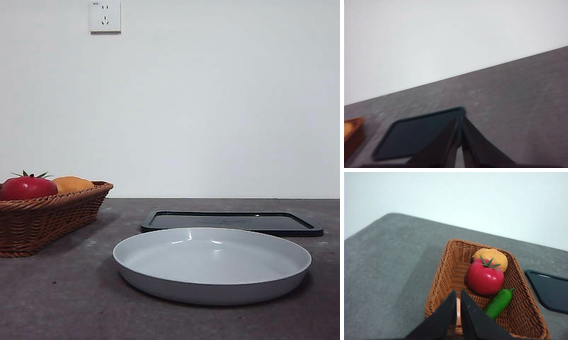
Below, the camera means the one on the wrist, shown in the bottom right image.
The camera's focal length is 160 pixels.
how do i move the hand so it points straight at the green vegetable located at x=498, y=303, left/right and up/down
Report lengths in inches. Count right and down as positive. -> (3.0, 4.9)
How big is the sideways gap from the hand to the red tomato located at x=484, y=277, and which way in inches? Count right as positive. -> 2.1
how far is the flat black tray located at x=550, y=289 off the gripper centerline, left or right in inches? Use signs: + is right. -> 10.3
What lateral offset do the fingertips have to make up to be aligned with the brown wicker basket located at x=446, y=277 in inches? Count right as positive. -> -1.1
